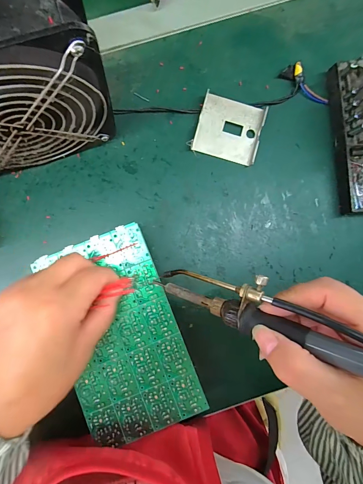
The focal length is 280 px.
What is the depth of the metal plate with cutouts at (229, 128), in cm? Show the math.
Edge pixels: (198, 119), (259, 137)
Actual size ~ 7.0 cm
Size in the image = sqrt((259 - 198)**2 + (137 - 119)**2) = 64 px
Depth = focal length * actual size / size in the image = 280 * 7.0 / 64 = 30.6 cm
